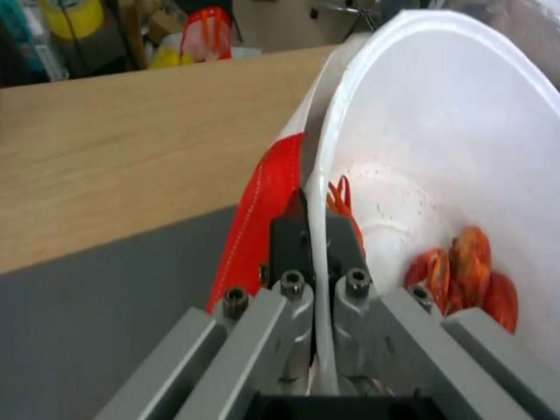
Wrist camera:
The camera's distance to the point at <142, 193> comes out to 414 mm.
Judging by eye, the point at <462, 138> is 203 mm from the camera.
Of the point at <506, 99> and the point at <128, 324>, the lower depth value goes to the point at <506, 99>.
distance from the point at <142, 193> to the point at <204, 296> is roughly 153 mm
